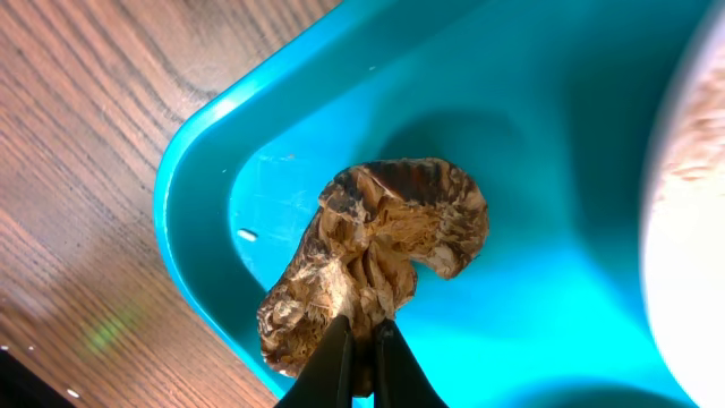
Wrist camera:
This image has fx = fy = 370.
Query: Is the camera more than 8 centimetres away from pixel (235, 260)? (yes/no)
Result: yes
Query: depth from camera for pixel (398, 291)
[centimetres]
Result: 9.4
Query: How far away from the viewer does pixel (399, 77) sit in centimetres?
Result: 8.9
Query: How far back from the lens is pixel (368, 189) in centimetres?
Result: 8.6
